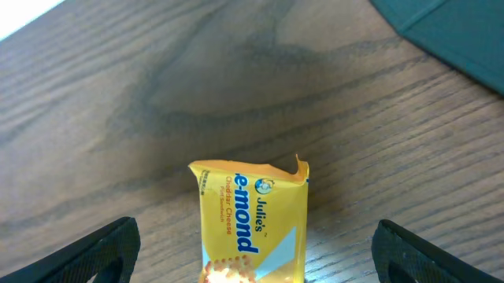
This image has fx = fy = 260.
[request] displacement to the yellow snack packet at [253, 195], fingertip origin, gripper axes
[reply] 1mm right / 4mm up / 17mm forward.
